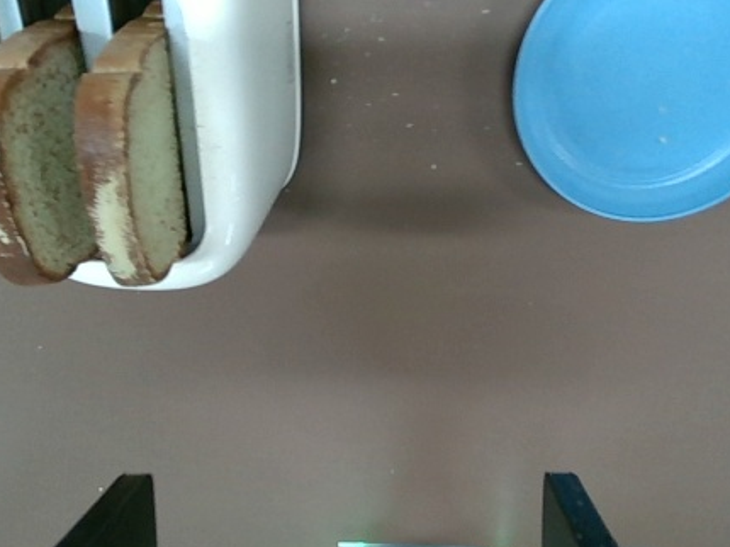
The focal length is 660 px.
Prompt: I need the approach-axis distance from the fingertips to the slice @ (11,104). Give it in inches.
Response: approximately 4 inches

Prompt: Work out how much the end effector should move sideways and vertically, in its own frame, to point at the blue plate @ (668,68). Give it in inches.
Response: right 8 inches, up 6 inches

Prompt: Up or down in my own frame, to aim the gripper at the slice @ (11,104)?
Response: up

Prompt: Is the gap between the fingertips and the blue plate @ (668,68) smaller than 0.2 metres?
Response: no

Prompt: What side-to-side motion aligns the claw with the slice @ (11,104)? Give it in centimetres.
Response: left 14 centimetres

